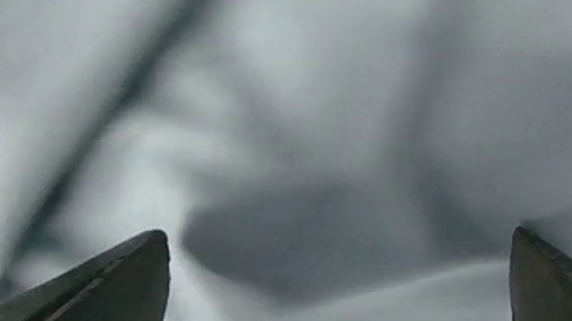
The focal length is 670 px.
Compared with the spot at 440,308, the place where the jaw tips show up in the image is higher.
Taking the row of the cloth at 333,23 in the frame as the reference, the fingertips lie below it.
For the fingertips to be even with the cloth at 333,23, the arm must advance 0.03 m.
